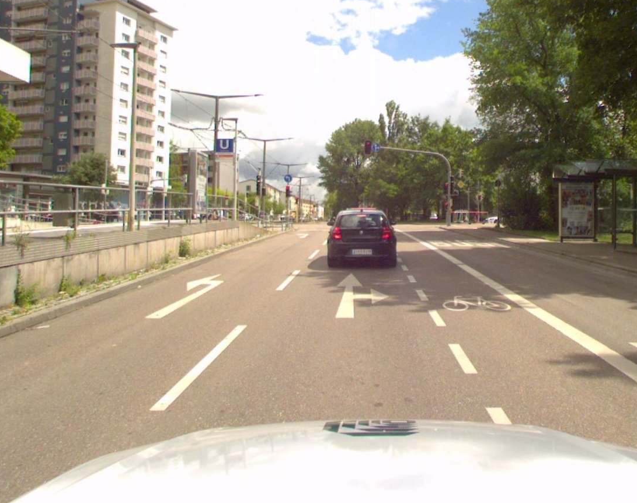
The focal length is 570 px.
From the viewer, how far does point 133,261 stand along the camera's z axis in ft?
40.8

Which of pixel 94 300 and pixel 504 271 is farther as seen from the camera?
pixel 504 271

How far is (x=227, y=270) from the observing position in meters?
13.8

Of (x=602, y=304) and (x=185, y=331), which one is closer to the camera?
(x=185, y=331)

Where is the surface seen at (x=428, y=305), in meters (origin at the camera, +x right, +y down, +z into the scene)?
(1.70, 0.79, 8.55)

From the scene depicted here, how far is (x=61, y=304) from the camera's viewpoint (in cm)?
858

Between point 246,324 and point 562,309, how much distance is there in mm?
4427

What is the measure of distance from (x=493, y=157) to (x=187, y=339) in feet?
72.0

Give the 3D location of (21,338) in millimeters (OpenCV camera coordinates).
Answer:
(-3416, 973, 6995)

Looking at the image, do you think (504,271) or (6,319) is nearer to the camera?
(6,319)

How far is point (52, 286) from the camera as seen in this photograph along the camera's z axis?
30.6 ft

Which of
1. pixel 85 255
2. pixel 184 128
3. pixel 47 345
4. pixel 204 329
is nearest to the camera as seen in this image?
pixel 47 345

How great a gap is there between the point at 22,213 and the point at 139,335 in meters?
3.09

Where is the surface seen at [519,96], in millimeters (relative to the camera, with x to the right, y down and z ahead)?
(9183, -6917, 24506)

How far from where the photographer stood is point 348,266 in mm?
13900

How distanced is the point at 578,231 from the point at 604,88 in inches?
235

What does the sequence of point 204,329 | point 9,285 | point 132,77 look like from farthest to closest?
point 132,77 > point 9,285 > point 204,329

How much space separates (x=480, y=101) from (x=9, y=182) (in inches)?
935

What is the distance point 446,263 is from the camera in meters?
14.4

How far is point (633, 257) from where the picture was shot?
13.5 meters

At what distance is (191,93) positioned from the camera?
41.1 meters

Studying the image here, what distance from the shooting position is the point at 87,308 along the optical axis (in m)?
8.83

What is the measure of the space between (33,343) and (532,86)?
73.1ft
